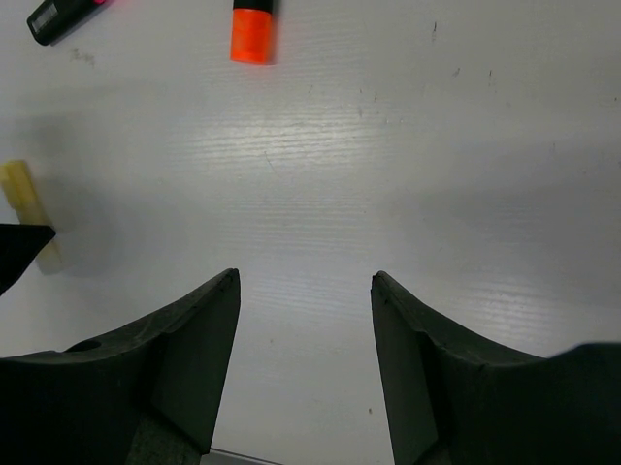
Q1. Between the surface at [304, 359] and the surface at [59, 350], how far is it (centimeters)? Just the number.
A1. 29.9

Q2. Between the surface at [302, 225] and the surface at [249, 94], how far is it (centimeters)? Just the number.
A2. 10.5

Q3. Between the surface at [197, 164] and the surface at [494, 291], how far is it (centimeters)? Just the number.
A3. 24.5

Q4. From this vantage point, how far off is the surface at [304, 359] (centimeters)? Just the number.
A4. 32.7

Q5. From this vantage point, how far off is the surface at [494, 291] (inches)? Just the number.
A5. 10.4

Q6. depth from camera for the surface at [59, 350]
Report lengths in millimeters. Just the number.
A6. 426

